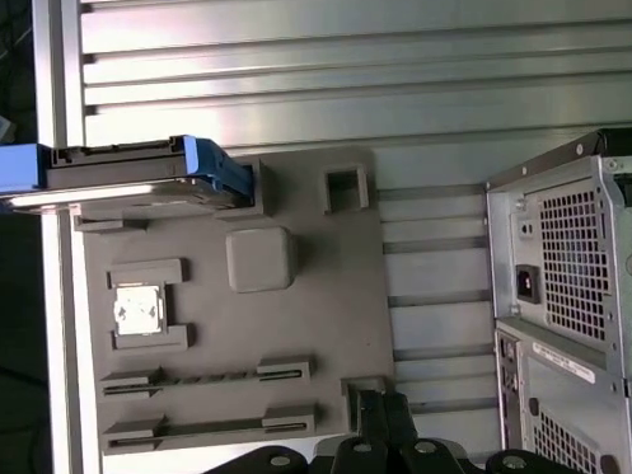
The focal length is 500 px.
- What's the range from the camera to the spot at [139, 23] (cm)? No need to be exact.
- 38 centimetres
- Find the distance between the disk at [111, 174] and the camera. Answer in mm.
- 227 millimetres
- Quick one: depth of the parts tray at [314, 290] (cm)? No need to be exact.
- 37 centimetres
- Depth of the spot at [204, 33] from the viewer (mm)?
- 379 millimetres
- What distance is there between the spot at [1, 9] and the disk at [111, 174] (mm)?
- 1336 millimetres
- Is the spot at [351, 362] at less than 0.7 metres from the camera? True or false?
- True
